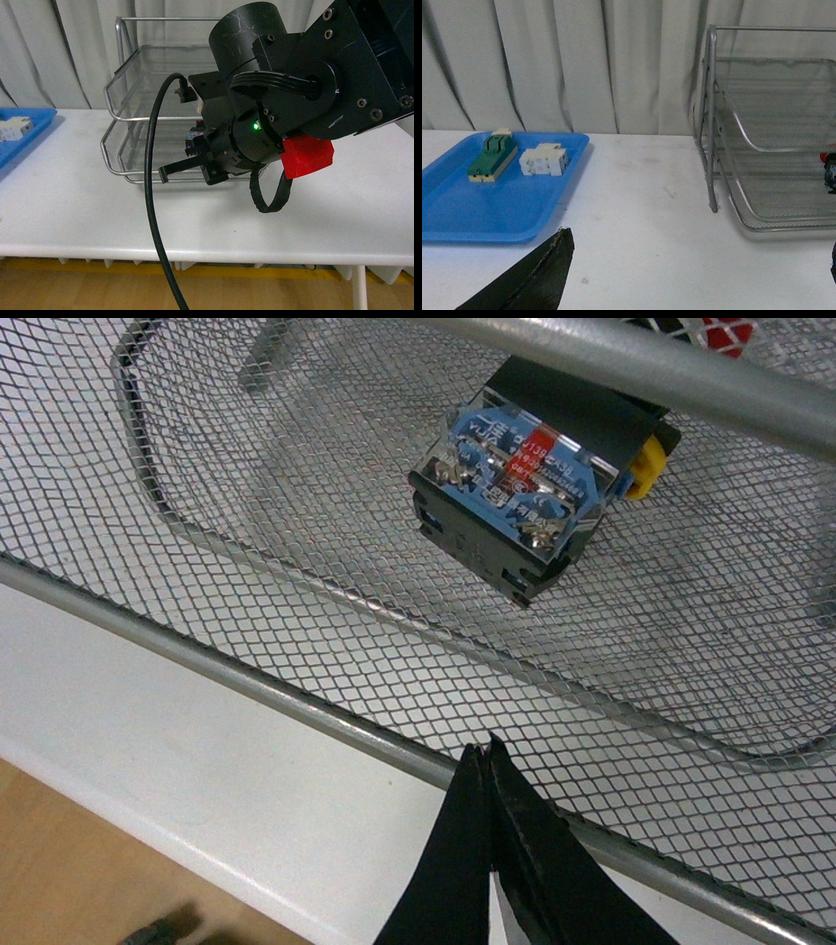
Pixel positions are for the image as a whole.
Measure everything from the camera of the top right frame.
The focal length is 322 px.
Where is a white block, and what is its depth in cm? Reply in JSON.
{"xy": [543, 159], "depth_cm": 56.5}
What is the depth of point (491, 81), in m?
0.657
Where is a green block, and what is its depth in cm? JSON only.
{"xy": [491, 156], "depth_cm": 58.2}
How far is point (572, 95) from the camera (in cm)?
67.2
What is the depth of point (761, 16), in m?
0.594
